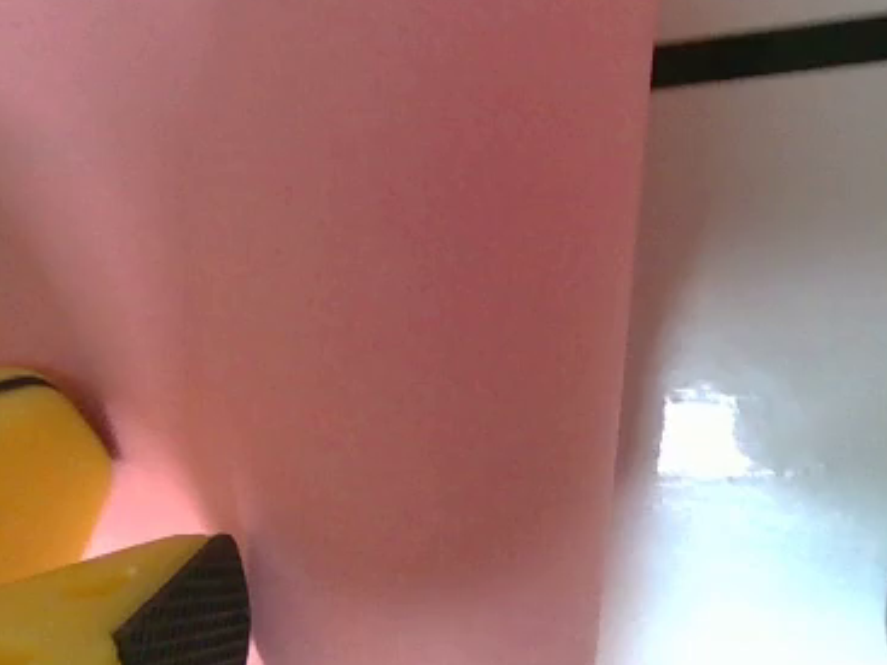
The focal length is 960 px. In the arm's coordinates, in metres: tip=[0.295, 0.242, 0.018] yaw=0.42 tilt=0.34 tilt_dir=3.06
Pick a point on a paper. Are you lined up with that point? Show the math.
Paper: pixel (291, 192)
Going straight down, the gripper lands at: (596, 534)
Offset right in the image ≈ -0.030 m
Offset up in the image ≈ 0.036 m
Image right, in the arm's axes = (cos(yaw), sin(yaw)) = (cos(0.42), sin(0.42)) = (0.913, 0.408)
Image up, in the arm's axes = (-sin(yaw), cos(yaw)) = (-0.408, 0.913)
Move = offset right × image right + offset up × image up = -0.030 × (0.913, 0.408) + 0.036 × (-0.408, 0.913) = (-0.042, 0.021) m
Goal = tip + move = (0.295, 0.242) + (-0.042, 0.021) = (0.253, 0.263) m
Length of the move = √((-0.042)² + 0.021²) = 0.047 m
Lined up (within 0.02 m)? 0.047 ≥ 0.02, so no
